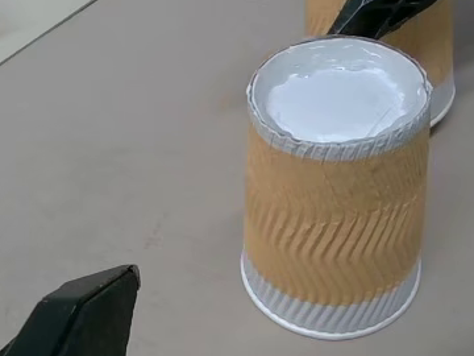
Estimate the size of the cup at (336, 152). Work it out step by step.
Physical span ≈ 10.7 cm
Endpoints: (330, 339), (341, 37)
Span in pixels = √((341 - 330)² + (339 - 37)²) = 302 px
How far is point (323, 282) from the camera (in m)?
0.180
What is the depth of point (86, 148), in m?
0.275
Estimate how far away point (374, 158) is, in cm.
15.2
